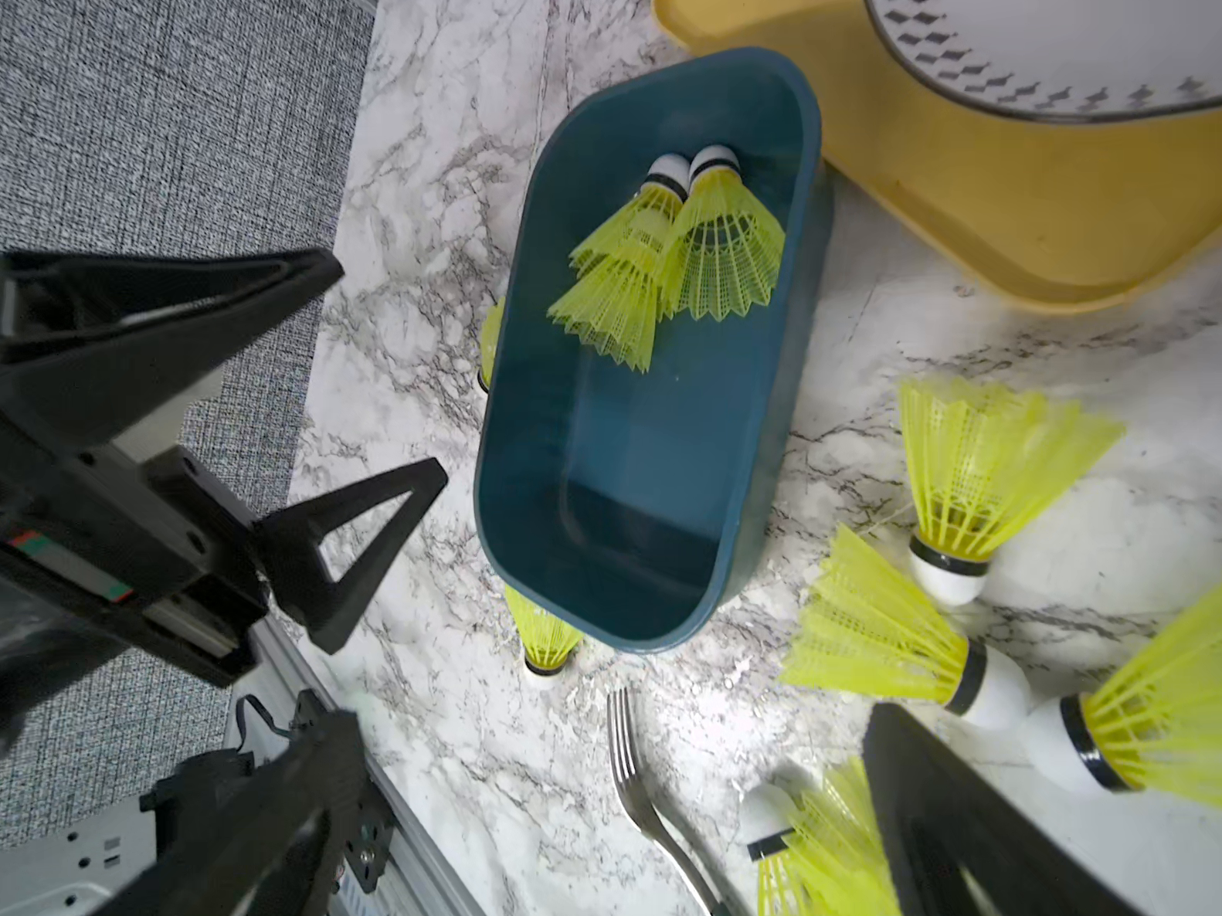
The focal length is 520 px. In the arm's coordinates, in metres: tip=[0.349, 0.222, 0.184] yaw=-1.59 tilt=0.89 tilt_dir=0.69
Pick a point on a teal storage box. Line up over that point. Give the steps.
Teal storage box: pixel (626, 474)
Spot straight below the gripper: (818, 648)
Error right in the image ≈ -0.125 m
Error up in the image ≈ 0.072 m
Image right, in the arm's axes = (cos(yaw), sin(yaw)) = (cos(-1.59), sin(-1.59)) = (-0.019, -1.000)
Image up, in the arm's axes = (-sin(yaw), cos(yaw)) = (1.000, -0.019)
Move = error right × image right + error up × image up = -0.125 × (-0.019, -1.000) + 0.072 × (1.000, -0.019) = (0.074, 0.124) m
Target = tip + move = (0.349, 0.222) + (0.074, 0.124) = (0.423, 0.346) m
Distance to move = √(0.074² + 0.124²) = 0.144 m
Lined up before moving (within 0.02 m)? 0.144 ≥ 0.02, so no
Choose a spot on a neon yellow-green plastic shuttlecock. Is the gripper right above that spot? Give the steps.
Neon yellow-green plastic shuttlecock: pixel (724, 256)
Spot straight below the gripper: (818, 648)
Error right in the image ≈ -0.048 m
Error up in the image ≈ 0.171 m
Image right, in the arm's axes = (cos(yaw), sin(yaw)) = (cos(-1.59), sin(-1.59)) = (-0.019, -1.000)
Image up, in the arm's axes = (-sin(yaw), cos(yaw)) = (1.000, -0.019)
Move = error right × image right + error up × image up = -0.048 × (-0.019, -1.000) + 0.171 × (1.000, -0.019) = (0.172, 0.045) m
Target = tip + move = (0.349, 0.222) + (0.172, 0.045) = (0.521, 0.267) m
Distance to move = √(0.172² + 0.045²) = 0.178 m
Lined up (within 0.02 m)? 0.178 ≥ 0.02, so no
